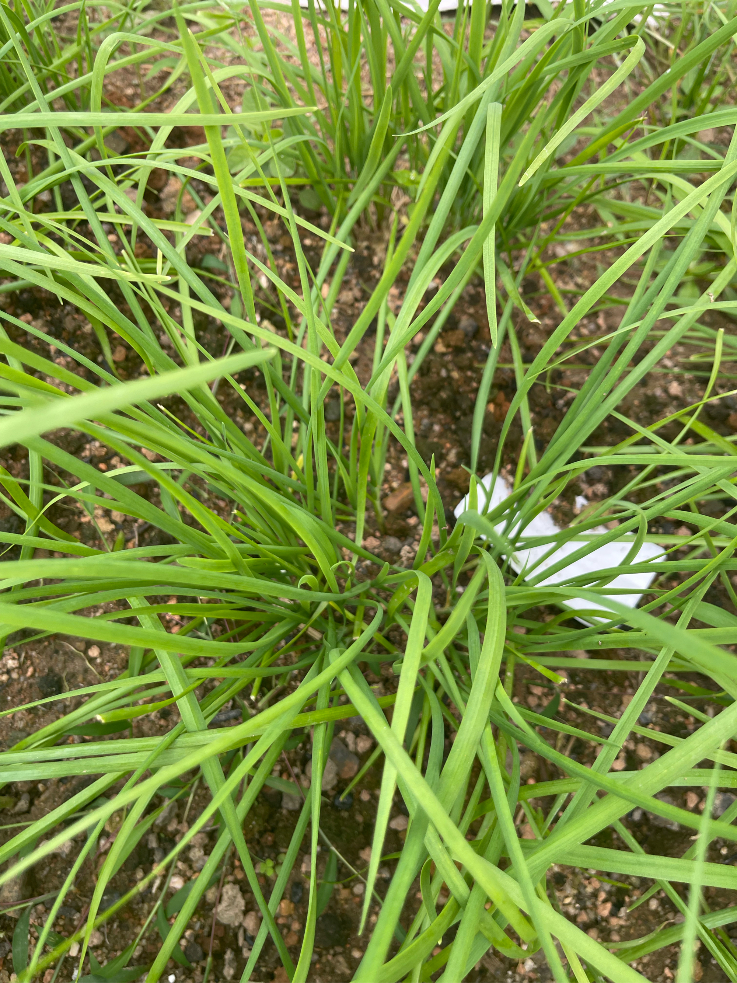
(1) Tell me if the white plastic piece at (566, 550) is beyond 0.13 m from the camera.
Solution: yep
